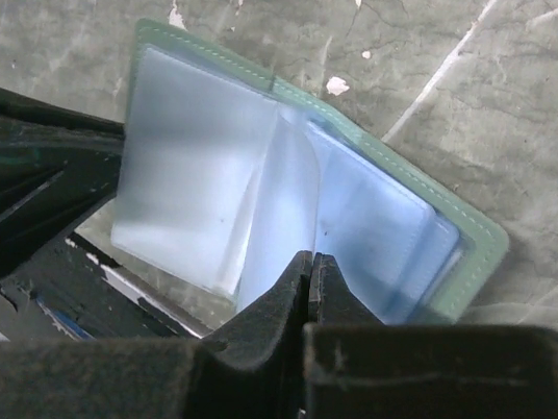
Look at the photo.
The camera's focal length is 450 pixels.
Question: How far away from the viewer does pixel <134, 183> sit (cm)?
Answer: 20.3 cm

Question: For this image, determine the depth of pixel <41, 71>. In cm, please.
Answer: 26.3 cm

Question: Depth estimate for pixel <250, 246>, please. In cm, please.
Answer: 19.5 cm

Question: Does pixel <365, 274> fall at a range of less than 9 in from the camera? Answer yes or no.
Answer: Yes

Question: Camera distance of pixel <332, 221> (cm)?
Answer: 16.5 cm

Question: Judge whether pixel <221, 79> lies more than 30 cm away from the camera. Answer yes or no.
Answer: No

